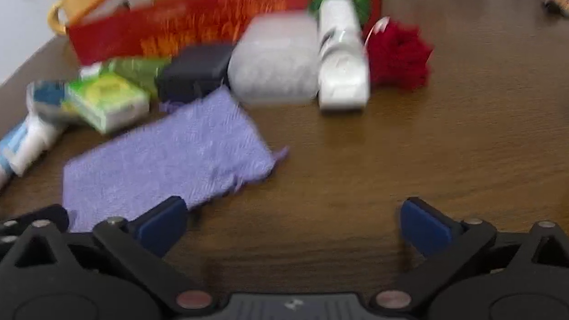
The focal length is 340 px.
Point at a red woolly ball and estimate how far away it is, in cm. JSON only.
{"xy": [399, 55], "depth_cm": 23.0}
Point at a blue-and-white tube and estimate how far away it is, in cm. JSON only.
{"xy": [8, 151], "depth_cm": 20.5}
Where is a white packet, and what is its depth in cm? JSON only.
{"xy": [274, 63], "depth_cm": 23.7}
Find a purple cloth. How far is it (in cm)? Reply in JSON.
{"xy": [167, 156], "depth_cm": 20.2}
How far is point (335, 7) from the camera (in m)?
0.25
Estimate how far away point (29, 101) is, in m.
0.22
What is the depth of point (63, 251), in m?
0.06
